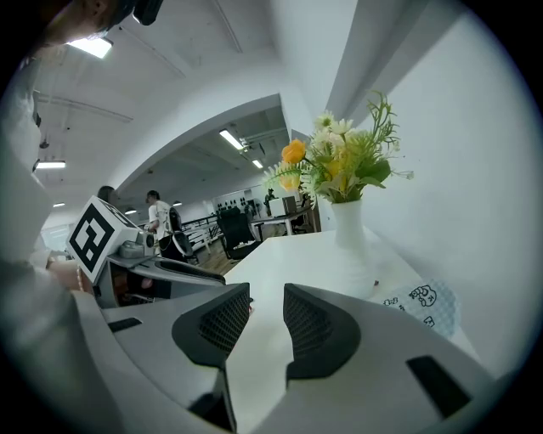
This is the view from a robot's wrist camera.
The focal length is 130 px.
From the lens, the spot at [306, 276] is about 0.35 m away.
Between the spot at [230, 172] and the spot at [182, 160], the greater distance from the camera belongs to the spot at [230, 172].
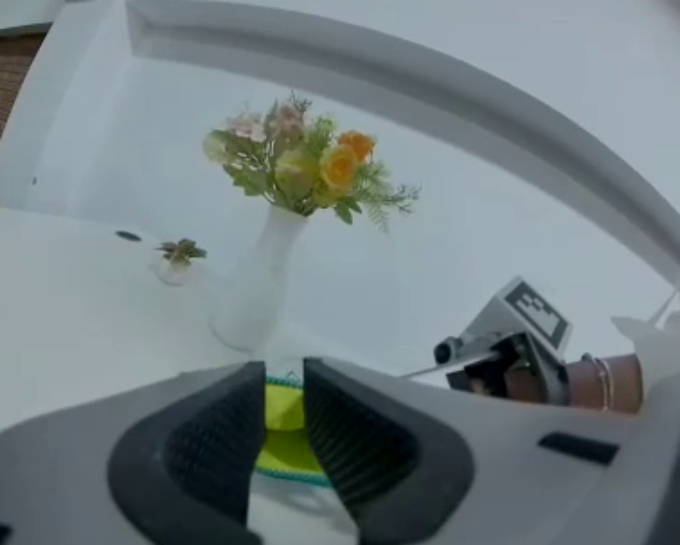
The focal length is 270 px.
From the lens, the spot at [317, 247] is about 0.73 m away.
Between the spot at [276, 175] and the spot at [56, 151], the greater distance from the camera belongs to the spot at [56, 151].
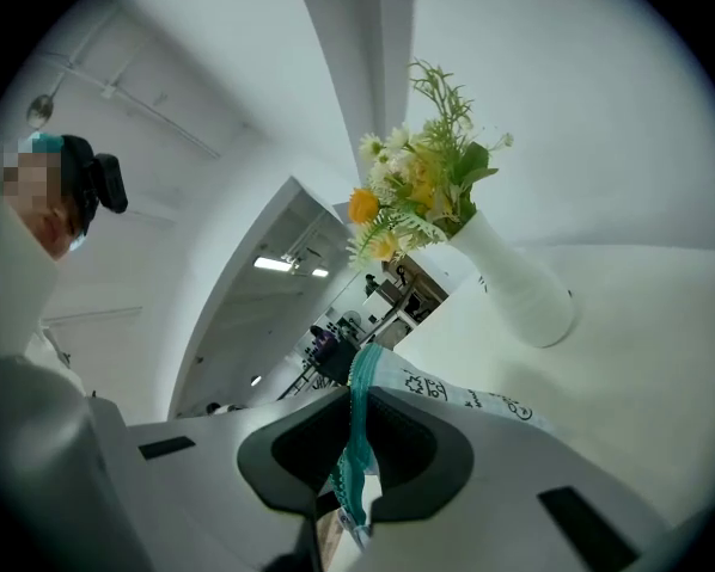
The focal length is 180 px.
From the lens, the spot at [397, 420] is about 0.07 m away.
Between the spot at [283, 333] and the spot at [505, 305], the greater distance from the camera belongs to the spot at [283, 333].
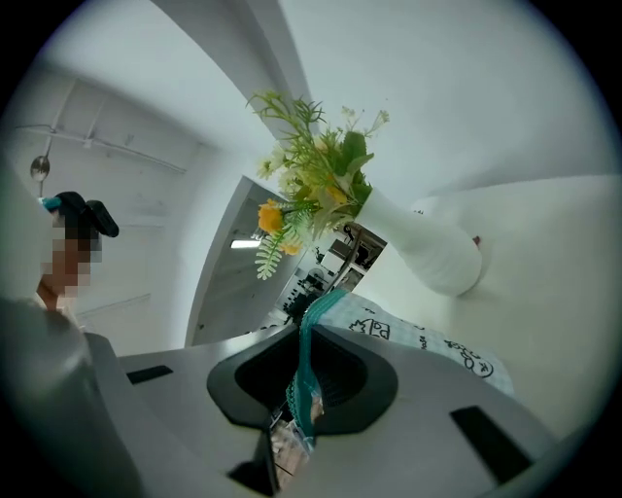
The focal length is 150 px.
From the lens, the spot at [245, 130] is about 0.64 m away.
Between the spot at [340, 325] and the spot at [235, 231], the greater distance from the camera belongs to the spot at [235, 231].
